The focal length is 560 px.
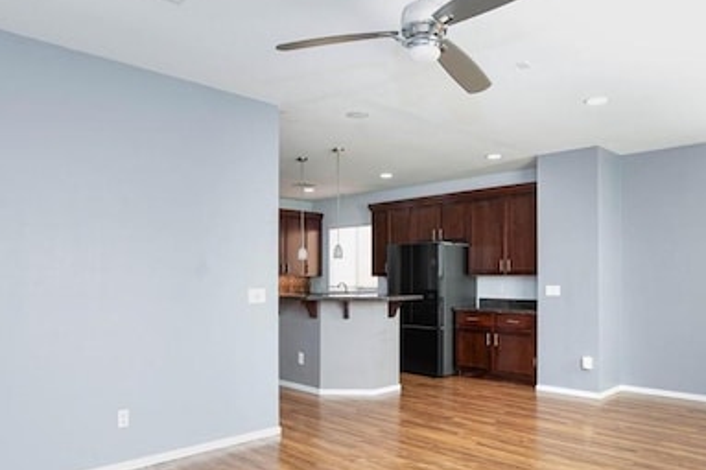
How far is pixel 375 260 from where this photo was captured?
28.6ft

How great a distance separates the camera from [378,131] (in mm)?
5404

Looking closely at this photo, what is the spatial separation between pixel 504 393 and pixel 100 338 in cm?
425

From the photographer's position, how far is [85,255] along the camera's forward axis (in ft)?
11.4

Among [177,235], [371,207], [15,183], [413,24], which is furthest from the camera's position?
[371,207]

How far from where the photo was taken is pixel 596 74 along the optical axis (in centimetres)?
393

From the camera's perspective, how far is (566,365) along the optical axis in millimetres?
6045

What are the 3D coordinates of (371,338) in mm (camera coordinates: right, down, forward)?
(199, 1127, 6021)

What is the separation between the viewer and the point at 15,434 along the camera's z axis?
10.2 ft

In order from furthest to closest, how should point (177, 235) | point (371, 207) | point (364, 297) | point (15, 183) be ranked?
point (371, 207)
point (364, 297)
point (177, 235)
point (15, 183)

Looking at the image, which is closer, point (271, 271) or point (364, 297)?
point (271, 271)

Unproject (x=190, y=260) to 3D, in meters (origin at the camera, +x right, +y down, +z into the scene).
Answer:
(-1.14, 0.19, 3.96)

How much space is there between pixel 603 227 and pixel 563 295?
0.84 metres

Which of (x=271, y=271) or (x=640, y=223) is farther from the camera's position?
(x=640, y=223)

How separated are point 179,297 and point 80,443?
3.57ft

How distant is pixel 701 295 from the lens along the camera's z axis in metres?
5.72

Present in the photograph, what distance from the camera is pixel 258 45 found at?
11.3ft

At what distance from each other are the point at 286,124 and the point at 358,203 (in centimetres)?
428

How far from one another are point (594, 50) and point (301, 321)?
152 inches

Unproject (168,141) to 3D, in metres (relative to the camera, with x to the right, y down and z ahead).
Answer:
(-1.25, -0.63, 3.90)

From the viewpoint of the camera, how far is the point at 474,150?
20.1ft

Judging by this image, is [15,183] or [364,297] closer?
[15,183]

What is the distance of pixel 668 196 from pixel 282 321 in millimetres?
4375
